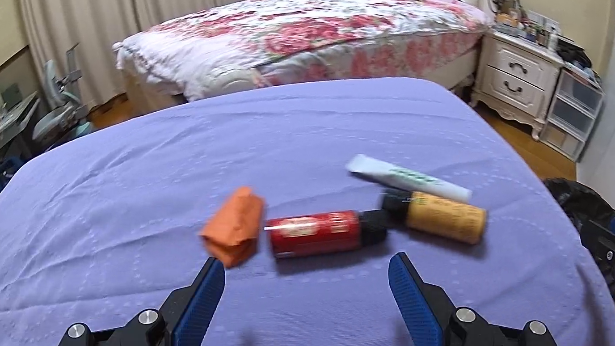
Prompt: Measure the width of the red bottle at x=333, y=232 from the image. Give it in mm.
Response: roughly 22 mm

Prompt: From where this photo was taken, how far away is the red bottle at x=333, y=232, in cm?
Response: 15.0 cm, roughly.

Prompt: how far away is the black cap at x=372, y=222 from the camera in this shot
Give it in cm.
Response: Somewhere near 15.4 cm.

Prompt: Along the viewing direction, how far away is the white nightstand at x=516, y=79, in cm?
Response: 116.8 cm or so.

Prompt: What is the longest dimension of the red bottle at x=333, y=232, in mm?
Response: Roughly 67 mm at its longest.

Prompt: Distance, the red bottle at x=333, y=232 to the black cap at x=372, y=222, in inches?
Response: roughly 1.0 in

